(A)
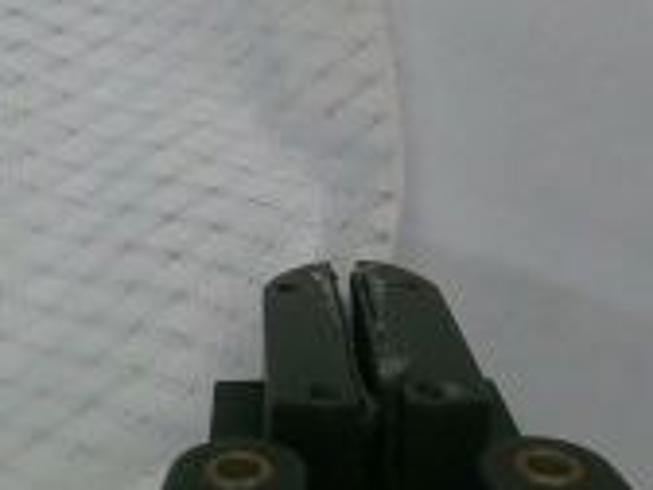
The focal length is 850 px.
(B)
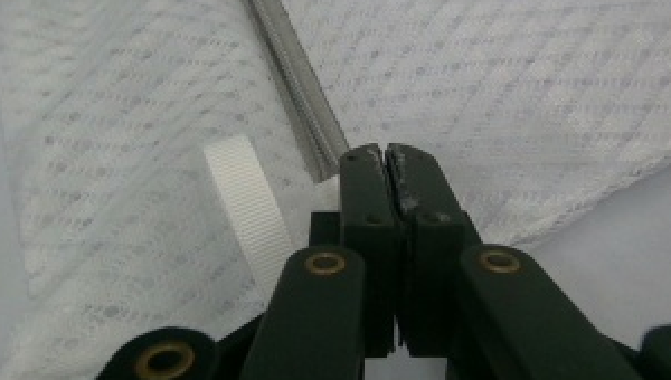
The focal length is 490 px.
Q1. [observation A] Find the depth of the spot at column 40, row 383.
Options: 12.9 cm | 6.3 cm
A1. 12.9 cm

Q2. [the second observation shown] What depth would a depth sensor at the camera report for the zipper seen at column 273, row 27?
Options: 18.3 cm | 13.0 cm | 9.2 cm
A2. 13.0 cm

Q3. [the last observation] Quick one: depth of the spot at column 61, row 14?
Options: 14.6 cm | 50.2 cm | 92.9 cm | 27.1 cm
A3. 14.6 cm

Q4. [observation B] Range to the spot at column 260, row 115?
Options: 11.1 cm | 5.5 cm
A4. 11.1 cm

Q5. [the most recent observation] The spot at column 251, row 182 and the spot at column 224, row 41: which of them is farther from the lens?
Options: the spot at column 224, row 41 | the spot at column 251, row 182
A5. the spot at column 224, row 41

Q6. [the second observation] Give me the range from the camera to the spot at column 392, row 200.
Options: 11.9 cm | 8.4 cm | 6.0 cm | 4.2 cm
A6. 8.4 cm

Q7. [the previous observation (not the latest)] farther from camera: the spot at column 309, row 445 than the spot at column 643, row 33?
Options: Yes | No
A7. No

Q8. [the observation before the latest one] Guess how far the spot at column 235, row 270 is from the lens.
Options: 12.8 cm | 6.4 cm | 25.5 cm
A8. 12.8 cm

